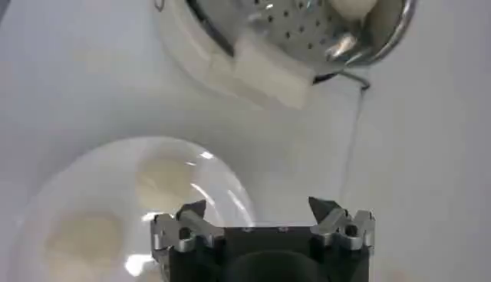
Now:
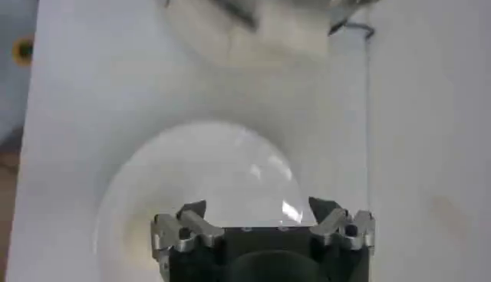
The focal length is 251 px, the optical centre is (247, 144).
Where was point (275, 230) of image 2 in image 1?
on the gripper
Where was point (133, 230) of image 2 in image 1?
[61, 232]
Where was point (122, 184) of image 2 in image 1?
[62, 181]
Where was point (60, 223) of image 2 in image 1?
out of view
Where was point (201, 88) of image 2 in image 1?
[178, 100]
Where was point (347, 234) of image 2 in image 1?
on the gripper
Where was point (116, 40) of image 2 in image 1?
[102, 30]
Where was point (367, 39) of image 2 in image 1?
[362, 90]
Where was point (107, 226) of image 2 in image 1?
[32, 223]
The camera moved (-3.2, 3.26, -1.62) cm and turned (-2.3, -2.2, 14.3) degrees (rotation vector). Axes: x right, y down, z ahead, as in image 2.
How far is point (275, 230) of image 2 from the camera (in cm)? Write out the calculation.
In image 1: it moves with the camera, so can't triangulate
Depth by eye ≈ 13.1 cm
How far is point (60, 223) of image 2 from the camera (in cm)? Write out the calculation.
In image 1: out of view, so can't triangulate
Depth by eye ≈ 31.0 cm
